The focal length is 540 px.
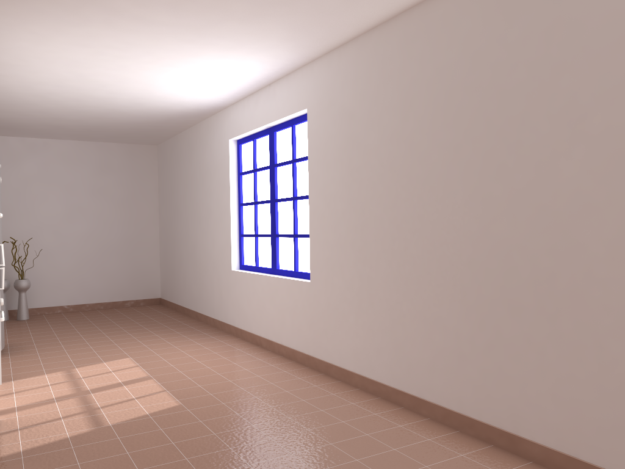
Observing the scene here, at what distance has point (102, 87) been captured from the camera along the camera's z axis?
5034mm

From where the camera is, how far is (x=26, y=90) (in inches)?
201

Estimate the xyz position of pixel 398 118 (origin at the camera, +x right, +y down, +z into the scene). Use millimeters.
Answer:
(548, -743, 3461)

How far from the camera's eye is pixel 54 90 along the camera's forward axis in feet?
16.8

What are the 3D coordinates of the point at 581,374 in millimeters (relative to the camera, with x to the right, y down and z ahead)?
(1199, 622, 2414)

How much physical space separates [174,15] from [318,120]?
138 centimetres

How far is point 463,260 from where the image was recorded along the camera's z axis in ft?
9.86

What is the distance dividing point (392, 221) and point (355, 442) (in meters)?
1.38

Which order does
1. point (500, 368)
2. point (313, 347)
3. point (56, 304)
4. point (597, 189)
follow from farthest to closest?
point (56, 304), point (313, 347), point (500, 368), point (597, 189)

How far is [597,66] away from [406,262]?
155cm

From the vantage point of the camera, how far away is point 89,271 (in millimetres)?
8009

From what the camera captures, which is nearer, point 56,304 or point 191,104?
point 191,104

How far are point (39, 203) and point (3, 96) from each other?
8.77 feet

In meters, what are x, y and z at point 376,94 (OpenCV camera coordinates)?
(0.43, -0.94, 3.65)

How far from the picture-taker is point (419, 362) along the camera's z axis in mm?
3337

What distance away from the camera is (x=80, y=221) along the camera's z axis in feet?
26.1

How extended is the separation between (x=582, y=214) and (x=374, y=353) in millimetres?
1794

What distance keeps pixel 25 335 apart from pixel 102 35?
3928mm

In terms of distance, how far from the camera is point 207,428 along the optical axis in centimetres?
316

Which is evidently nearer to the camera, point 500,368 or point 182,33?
point 500,368

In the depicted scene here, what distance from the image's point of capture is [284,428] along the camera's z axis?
3.14 metres

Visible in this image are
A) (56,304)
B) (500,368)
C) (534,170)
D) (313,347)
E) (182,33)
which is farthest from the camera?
(56,304)

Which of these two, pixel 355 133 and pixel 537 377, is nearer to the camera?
pixel 537 377
